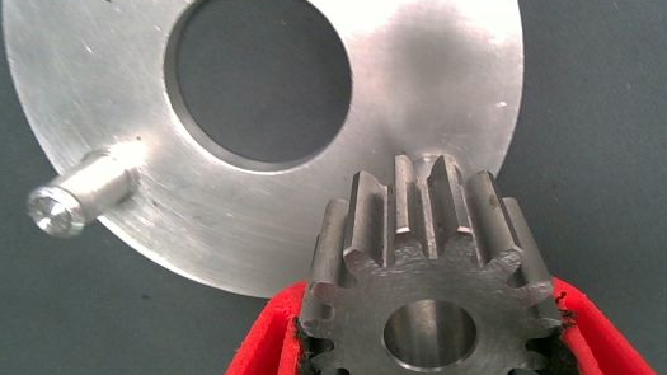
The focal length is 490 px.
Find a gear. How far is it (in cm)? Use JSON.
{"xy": [430, 298], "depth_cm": 7.6}
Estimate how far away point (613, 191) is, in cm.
13.9
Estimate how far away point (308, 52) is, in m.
0.13
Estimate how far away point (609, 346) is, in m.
0.07
